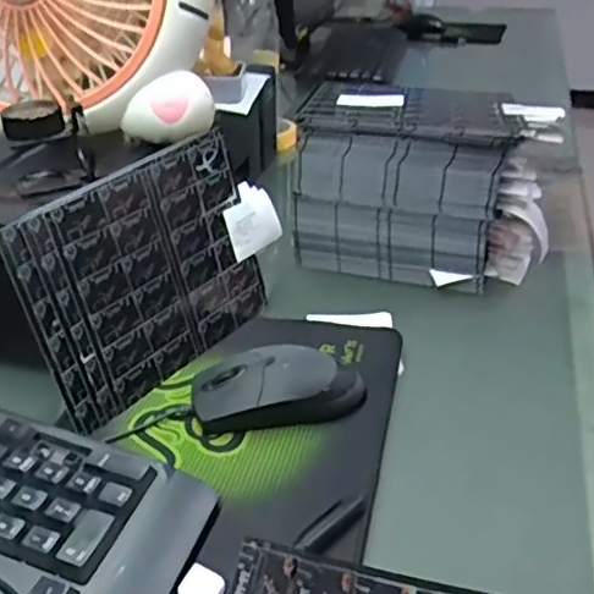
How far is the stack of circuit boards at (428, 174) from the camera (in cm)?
61.6
